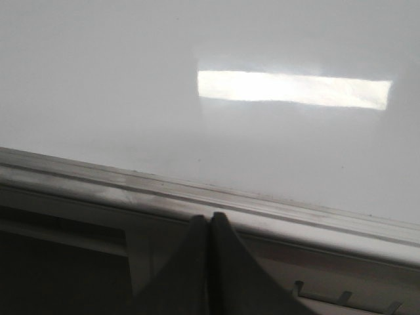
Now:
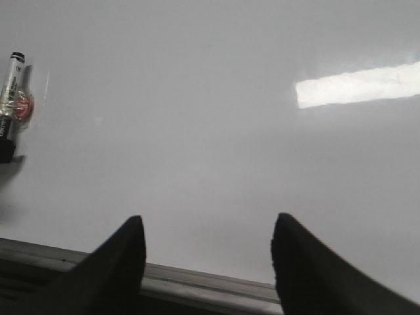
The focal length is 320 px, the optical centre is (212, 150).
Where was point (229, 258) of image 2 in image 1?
[69, 141]
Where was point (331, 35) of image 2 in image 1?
out of view
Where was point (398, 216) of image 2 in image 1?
[271, 112]
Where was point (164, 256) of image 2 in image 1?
out of view
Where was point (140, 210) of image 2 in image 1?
out of view
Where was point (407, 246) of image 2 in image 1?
[274, 142]
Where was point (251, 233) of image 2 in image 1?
[105, 115]
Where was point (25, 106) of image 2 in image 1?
out of view
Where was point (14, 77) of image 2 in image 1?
out of view
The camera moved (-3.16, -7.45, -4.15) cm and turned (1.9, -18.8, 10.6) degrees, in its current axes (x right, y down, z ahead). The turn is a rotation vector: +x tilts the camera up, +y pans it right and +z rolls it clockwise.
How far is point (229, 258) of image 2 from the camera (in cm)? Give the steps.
Same point in image 1: (69, 141)
Lens distortion: small
Corrected for the turn = (69, 141) rotated by (-1.9, 18.8, -10.6) degrees = (183, 167)
Shift in y = 167 - 258 = -91 px
Pixels from centre = 167 - 150 = 17 px
Depth = (focal length * move down - pixels from centre * move ahead) / shift = (320 * (-7.45) - 17 * (-4.15)) / (-91) = (-2384 - (-70.55)) / (-91) = -2313.45 / (-91) = 25.4 cm
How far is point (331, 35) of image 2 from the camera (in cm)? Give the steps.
Same point in image 1: out of view, so can't triangulate
Depth by eye ~ 26.5 cm
